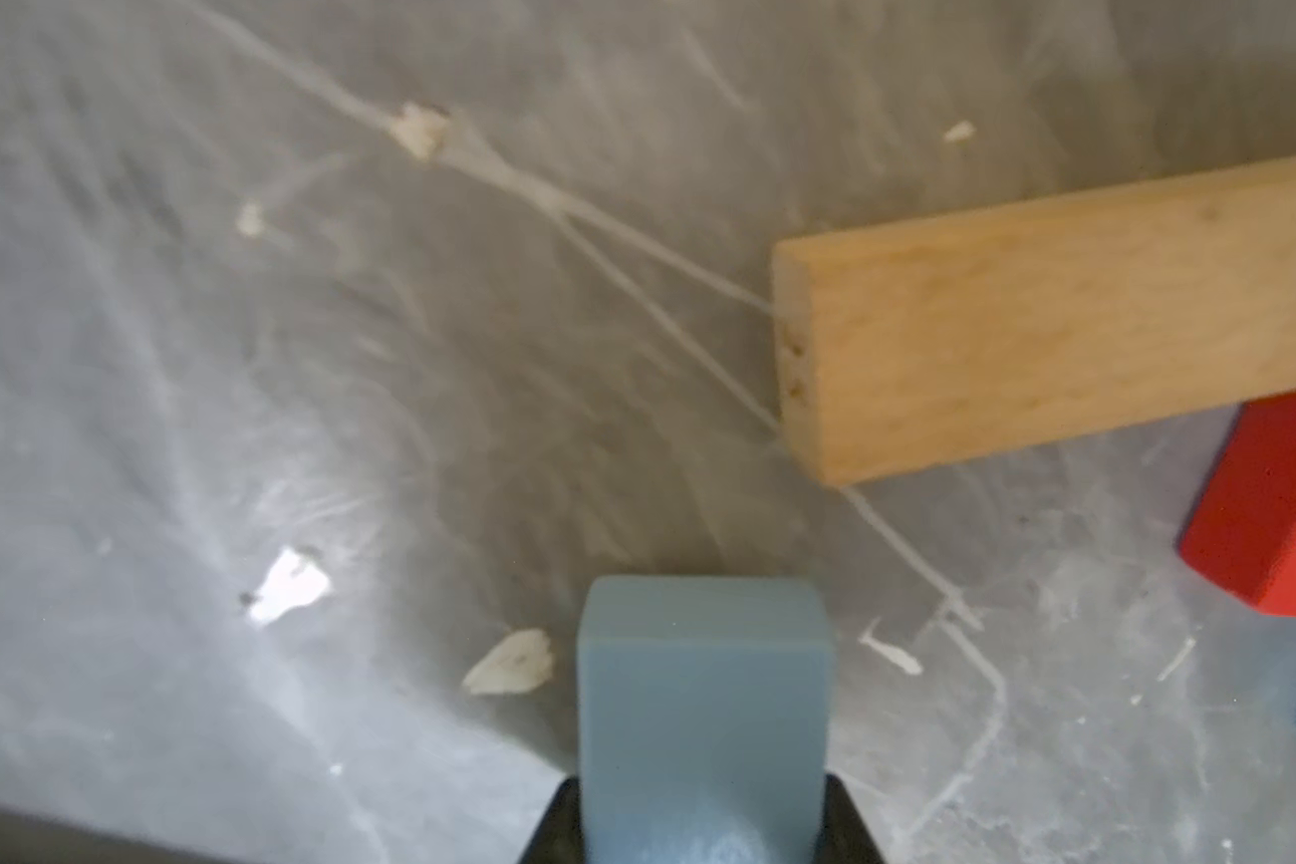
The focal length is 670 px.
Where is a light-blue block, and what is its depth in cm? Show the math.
Pixel: (703, 655)
Endpoints: (582, 815), (820, 815)
Size in pixels = 820 - 582 = 238 px
Actual size ≈ 2.8 cm
Depth = focal length · actual size / size in pixels = 670 · 2.8 / 238 = 7.9 cm
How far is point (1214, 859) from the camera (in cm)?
14.2
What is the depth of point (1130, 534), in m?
0.105
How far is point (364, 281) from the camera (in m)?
0.072
